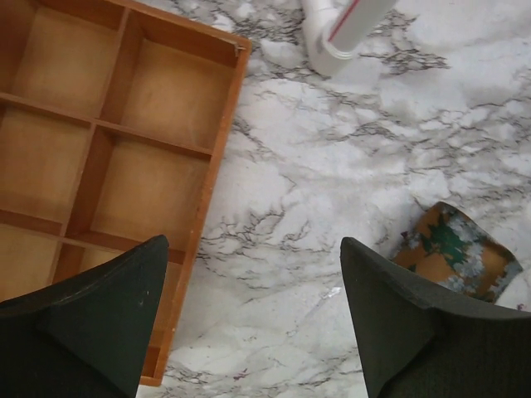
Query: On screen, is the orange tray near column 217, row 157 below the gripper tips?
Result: no
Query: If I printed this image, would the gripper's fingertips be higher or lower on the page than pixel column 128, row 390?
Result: higher
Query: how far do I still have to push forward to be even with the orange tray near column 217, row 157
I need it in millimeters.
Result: 94
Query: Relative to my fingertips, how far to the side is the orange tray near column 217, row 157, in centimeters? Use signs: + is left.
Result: 2.9
